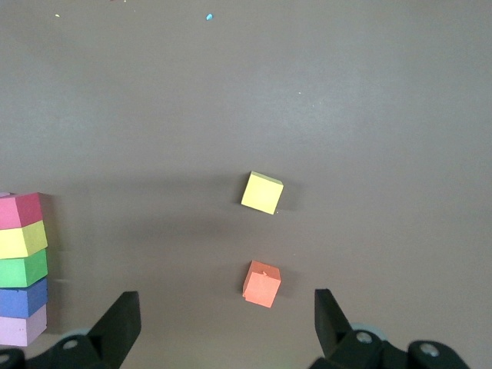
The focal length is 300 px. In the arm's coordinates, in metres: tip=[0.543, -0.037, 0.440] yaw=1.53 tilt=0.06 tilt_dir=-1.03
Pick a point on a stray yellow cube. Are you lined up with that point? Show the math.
Stray yellow cube: pixel (264, 190)
Where the gripper would land: (250, 187)
Error right in the image: about 0.025 m
Error up in the image: about -0.006 m
Image right, in the arm's axes = (cos(yaw), sin(yaw)) = (cos(1.53), sin(1.53)) = (0.041, 0.999)
Image up, in the arm's axes = (-sin(yaw), cos(yaw)) = (-0.999, 0.041)
Move = error right * image right + error up * image up = 0.025 * (0.041, 0.999) + (-0.006) * (-0.999, 0.041) = (0.007, 0.025) m
Goal = tip + move = (0.543, -0.037) + (0.007, 0.025) = (0.550, -0.012) m
Length of the move = sqrt(0.007^2 + 0.025^2) = 0.026 m
Lined up (within 0.02 m)? 0.026 >= 0.02, so no
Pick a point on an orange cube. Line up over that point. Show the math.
Orange cube: pixel (262, 282)
Where the gripper would land: (250, 187)
Error right in the image: about 0.023 m
Error up in the image: about -0.186 m
Image right, in the arm's axes = (cos(yaw), sin(yaw)) = (cos(1.53), sin(1.53)) = (0.041, 0.999)
Image up, in the arm's axes = (-sin(yaw), cos(yaw)) = (-0.999, 0.041)
Move = error right * image right + error up * image up = 0.023 * (0.041, 0.999) + (-0.186) * (-0.999, 0.041) = (0.187, 0.015) m
Goal = tip + move = (0.543, -0.037) + (0.187, 0.015) = (0.730, -0.022) m
Length of the move = sqrt(0.187^2 + 0.015^2) = 0.188 m
Lined up before moving (within 0.02 m)? 0.188 >= 0.02, so no
